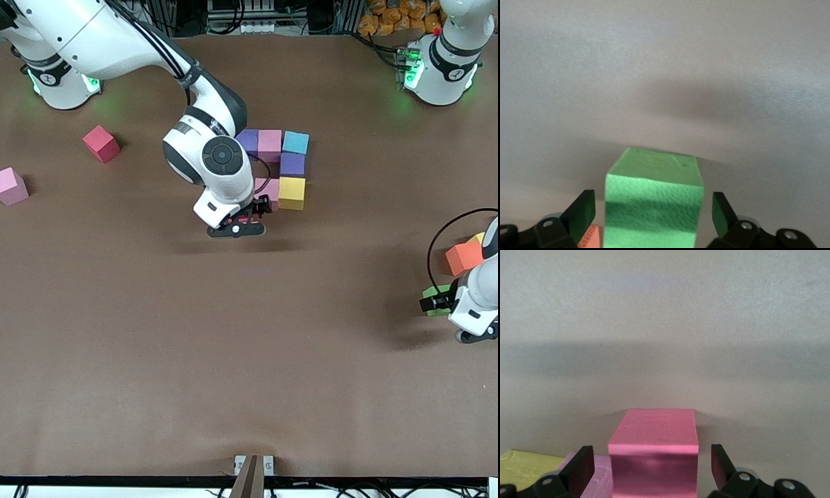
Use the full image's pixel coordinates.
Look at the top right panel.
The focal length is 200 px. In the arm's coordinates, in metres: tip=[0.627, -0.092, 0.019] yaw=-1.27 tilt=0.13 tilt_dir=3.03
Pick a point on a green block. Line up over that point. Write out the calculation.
Green block: at (652, 201)
Where the gripper would land: (654, 202)
Error right in the picture ≈ 0.004 m
Error up in the picture ≈ 0.023 m
Picture right, in the arm's axes = (cos(yaw), sin(yaw)) = (cos(-1.27), sin(-1.27)) = (0.296, -0.955)
Picture up, in the arm's axes = (-sin(yaw), cos(yaw)) = (0.955, 0.296)
Move = error right × picture right + error up × picture up = 0.004 × (0.296, -0.955) + 0.023 × (0.955, 0.296) = (0.023, 0.003) m
Target = tip + move = (0.627, -0.092) + (0.023, 0.003) = (0.650, -0.089) m
Length of the move = √(0.023² + 0.003²) = 0.023 m
Already lined up (within 0.02 m)? 0.023 ≥ 0.02, so no
